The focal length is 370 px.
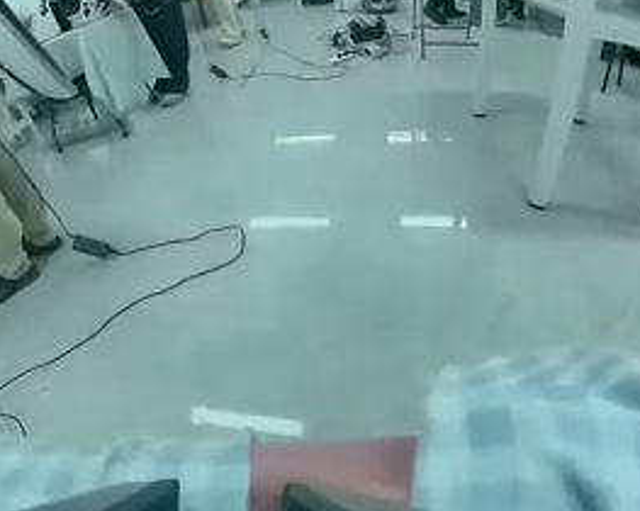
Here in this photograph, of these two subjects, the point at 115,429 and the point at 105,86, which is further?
the point at 105,86

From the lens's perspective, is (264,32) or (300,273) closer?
(300,273)

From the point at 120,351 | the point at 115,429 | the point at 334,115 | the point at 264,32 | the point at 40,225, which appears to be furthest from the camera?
the point at 264,32

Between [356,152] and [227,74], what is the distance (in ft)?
5.025

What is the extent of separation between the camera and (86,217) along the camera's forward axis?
132.2 centimetres

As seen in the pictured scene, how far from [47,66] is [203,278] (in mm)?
805

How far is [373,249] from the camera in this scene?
1039mm

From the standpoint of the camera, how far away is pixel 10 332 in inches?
35.10

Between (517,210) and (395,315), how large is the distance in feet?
1.910

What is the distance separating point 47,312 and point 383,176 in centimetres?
121.7

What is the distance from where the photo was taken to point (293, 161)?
144.1 cm

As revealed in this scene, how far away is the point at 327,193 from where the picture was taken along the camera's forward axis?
1257mm

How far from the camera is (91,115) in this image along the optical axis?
2103mm

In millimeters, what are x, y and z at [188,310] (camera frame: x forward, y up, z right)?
(919, -142, -345)

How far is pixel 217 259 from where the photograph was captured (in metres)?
1.060

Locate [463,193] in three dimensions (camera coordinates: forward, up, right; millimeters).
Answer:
(1210, 204, 468)

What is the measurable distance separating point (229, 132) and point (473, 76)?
54.82 inches

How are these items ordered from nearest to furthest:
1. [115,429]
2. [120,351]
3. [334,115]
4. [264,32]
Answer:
[115,429]
[120,351]
[334,115]
[264,32]

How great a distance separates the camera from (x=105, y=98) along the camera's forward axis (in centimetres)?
182.0

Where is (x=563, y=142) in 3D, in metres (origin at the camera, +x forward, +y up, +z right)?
(0.997, 0.330, 0.700)

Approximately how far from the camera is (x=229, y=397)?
2.389ft

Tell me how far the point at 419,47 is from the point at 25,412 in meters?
2.959

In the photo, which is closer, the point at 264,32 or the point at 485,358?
the point at 485,358
